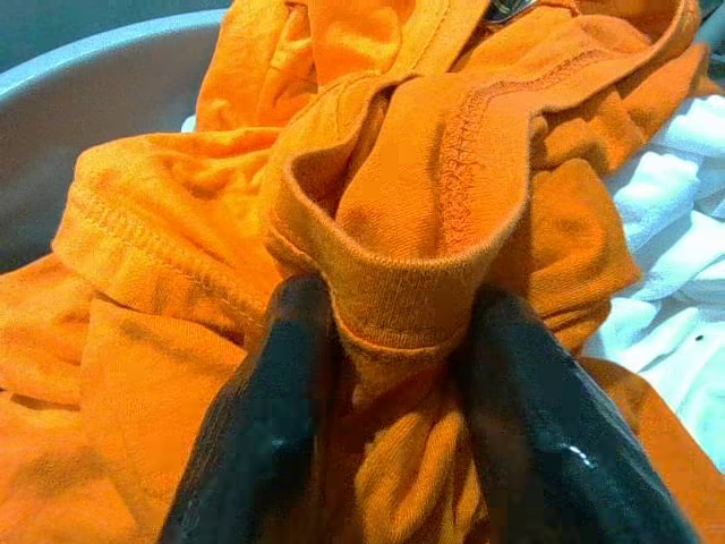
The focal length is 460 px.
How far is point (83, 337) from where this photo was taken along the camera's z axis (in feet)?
0.37

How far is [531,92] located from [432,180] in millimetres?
63

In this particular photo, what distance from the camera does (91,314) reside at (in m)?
0.11

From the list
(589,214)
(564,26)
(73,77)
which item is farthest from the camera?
(73,77)

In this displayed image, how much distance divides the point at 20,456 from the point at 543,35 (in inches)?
7.65

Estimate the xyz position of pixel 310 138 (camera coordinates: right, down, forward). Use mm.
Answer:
(-14, -35, 119)

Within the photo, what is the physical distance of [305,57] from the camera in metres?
0.19

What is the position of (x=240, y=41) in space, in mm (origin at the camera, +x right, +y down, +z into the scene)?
(-53, -99, 193)

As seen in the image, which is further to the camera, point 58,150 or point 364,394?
point 58,150

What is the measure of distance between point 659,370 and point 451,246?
12.7 cm

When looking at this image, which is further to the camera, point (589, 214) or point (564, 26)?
point (564, 26)

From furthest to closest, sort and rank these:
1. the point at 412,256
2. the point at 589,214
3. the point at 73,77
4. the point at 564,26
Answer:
the point at 73,77, the point at 564,26, the point at 589,214, the point at 412,256

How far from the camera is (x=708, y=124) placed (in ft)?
0.51

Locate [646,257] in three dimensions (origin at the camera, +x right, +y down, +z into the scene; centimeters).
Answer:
(10.4, -0.6, 16.9)

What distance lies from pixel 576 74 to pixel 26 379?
17.7cm

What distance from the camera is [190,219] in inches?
4.48

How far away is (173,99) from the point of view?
0.727ft

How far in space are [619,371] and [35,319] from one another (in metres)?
0.17

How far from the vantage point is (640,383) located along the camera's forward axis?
0.480 ft

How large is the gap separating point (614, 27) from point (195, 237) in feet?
0.52

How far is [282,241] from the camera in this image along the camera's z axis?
8.7 centimetres

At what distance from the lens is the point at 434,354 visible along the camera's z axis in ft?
0.25

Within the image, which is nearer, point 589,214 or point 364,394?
point 364,394
